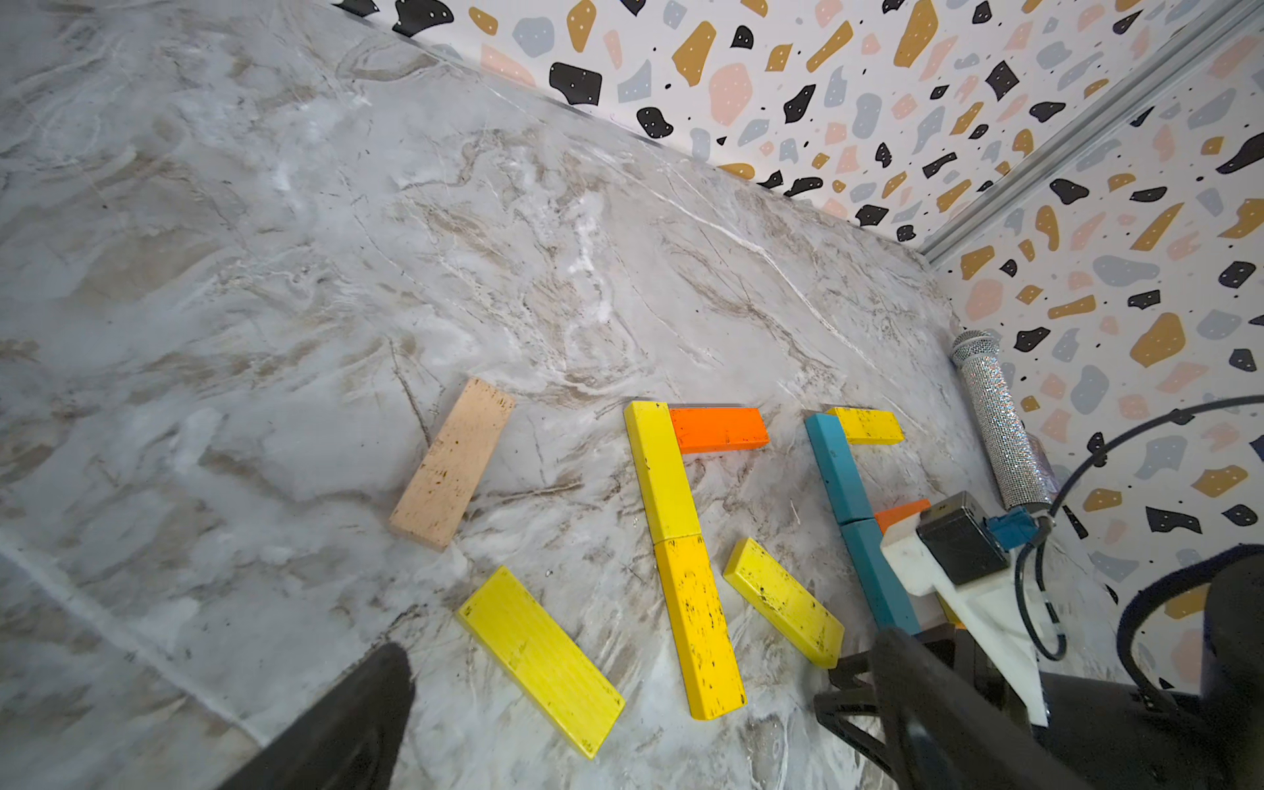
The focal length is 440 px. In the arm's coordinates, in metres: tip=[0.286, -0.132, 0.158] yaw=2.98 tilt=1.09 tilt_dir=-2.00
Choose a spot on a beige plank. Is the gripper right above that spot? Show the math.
Beige plank: pixel (432, 505)
Spot straight below the gripper: (479, 688)
Error right in the picture ~ -0.039 m
Error up in the picture ~ 0.072 m
Picture right, in the arm's axes = (cos(yaw), sin(yaw)) = (cos(2.98), sin(2.98)) = (-0.987, 0.161)
Picture up, in the arm's axes = (-sin(yaw), cos(yaw)) = (-0.161, -0.987)
Move = error right * picture right + error up * picture up = -0.039 * (-0.987, 0.161) + 0.072 * (-0.161, -0.987) = (0.027, -0.077) m
Goal = tip + move = (0.286, -0.132) + (0.027, -0.077) = (0.313, -0.209) m
Length of the move = sqrt(0.027**2 + (-0.077)**2) = 0.082 m
Lined up (within 0.02 m)? 0.082 >= 0.02, so no
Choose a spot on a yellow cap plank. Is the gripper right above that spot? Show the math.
Yellow cap plank: pixel (871, 426)
Spot straight below the gripper: (479, 688)
Error right in the picture ~ 0.326 m
Error up in the picture ~ 0.206 m
Picture right, in the arm's axes = (cos(yaw), sin(yaw)) = (cos(2.98), sin(2.98)) = (-0.987, 0.161)
Picture up, in the arm's axes = (-sin(yaw), cos(yaw)) = (-0.161, -0.987)
Move = error right * picture right + error up * picture up = 0.326 * (-0.987, 0.161) + 0.206 * (-0.161, -0.987) = (-0.355, -0.151) m
Goal = tip + move = (0.286, -0.132) + (-0.355, -0.151) = (-0.069, -0.283) m
Length of the move = sqrt((-0.355)**2 + (-0.151)**2) = 0.386 m
Lined up (within 0.02 m)? 0.386 >= 0.02, so no
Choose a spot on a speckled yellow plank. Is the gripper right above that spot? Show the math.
Speckled yellow plank: pixel (700, 627)
Spot straight below the gripper: (479, 688)
Error right in the picture ~ 0.116 m
Error up in the picture ~ 0.030 m
Picture right, in the arm's axes = (cos(yaw), sin(yaw)) = (cos(2.98), sin(2.98)) = (-0.987, 0.161)
Picture up, in the arm's axes = (-sin(yaw), cos(yaw)) = (-0.161, -0.987)
Move = error right * picture right + error up * picture up = 0.116 * (-0.987, 0.161) + 0.030 * (-0.161, -0.987) = (-0.119, -0.011) m
Goal = tip + move = (0.286, -0.132) + (-0.119, -0.011) = (0.167, -0.143) m
Length of the move = sqrt((-0.119)**2 + (-0.011)**2) = 0.120 m
Lined up (within 0.02 m)? 0.120 >= 0.02, so no
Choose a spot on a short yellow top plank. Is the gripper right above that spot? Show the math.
Short yellow top plank: pixel (502, 615)
Spot straight below the gripper: (479, 688)
Error right in the picture ~ 0.004 m
Error up in the picture ~ 0.028 m
Picture right, in the arm's axes = (cos(yaw), sin(yaw)) = (cos(2.98), sin(2.98)) = (-0.987, 0.161)
Picture up, in the arm's axes = (-sin(yaw), cos(yaw)) = (-0.161, -0.987)
Move = error right * picture right + error up * picture up = 0.004 * (-0.987, 0.161) + 0.028 * (-0.161, -0.987) = (-0.008, -0.027) m
Goal = tip + move = (0.286, -0.132) + (-0.008, -0.027) = (0.278, -0.159) m
Length of the move = sqrt((-0.008)**2 + (-0.027)**2) = 0.028 m
Lined up (within 0.02 m)? 0.028 >= 0.02, so no
